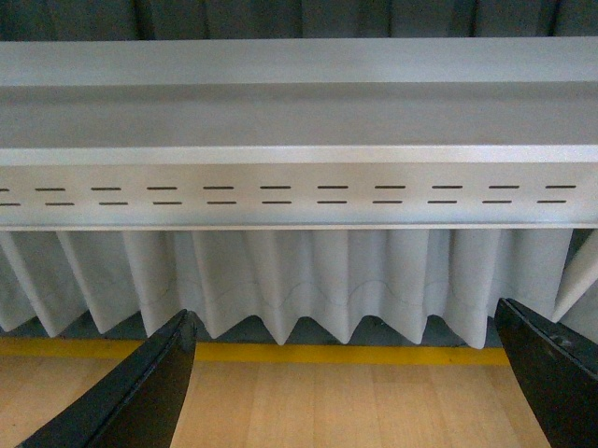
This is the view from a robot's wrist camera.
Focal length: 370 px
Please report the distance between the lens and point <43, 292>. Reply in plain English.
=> About 747 millimeters from the camera.
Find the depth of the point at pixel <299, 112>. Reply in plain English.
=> The camera is 455 millimeters from the point at pixel <299, 112>.
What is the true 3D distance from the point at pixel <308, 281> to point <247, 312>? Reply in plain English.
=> Straight line: 153 millimeters.
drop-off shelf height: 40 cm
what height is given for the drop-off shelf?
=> the drop-off shelf height is given as 40 cm.
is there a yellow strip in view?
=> yes, a yellow strip runs across below the pleated curtain-like part.
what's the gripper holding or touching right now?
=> nothing that i can see
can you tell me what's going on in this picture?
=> two dark gripper fingers reach in from the bottom corners over a plain light brown surface. beyond them is a pale grey structure with a row of slots, and below it hangs something like a whitish pleated curtain. a yellow strip runs along the far edge of the brown surface.
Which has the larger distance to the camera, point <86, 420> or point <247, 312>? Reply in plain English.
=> I'd go with point <247, 312>.
